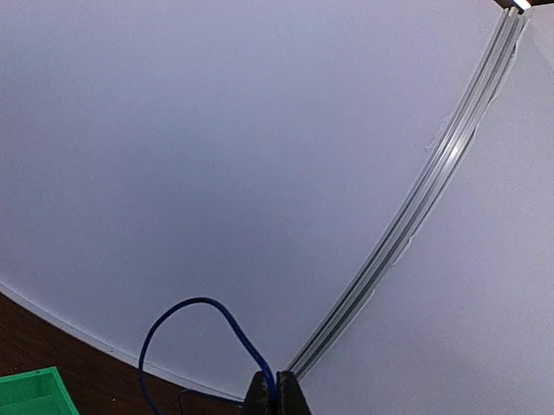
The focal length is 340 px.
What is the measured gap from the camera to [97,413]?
475 mm

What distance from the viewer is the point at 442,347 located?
35.0 cm

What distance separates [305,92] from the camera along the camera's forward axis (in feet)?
1.573

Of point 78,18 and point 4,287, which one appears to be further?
point 4,287

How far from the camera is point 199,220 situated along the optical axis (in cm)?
54.4

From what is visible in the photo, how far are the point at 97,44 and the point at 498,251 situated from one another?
24.83 inches

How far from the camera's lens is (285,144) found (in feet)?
1.660

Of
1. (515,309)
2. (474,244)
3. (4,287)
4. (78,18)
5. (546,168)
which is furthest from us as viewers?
(4,287)

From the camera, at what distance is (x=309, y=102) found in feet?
1.589

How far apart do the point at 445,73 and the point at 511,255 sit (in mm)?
308

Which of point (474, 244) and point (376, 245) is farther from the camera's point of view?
point (376, 245)

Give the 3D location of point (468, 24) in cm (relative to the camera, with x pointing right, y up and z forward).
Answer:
(31.5, 29.8, 43.8)

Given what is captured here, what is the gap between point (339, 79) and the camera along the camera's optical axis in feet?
1.550

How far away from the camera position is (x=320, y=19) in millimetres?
440

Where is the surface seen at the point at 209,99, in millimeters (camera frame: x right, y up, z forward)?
(-100, 160, 479)

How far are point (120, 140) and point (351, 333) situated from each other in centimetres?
50.6

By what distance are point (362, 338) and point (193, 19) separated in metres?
0.563
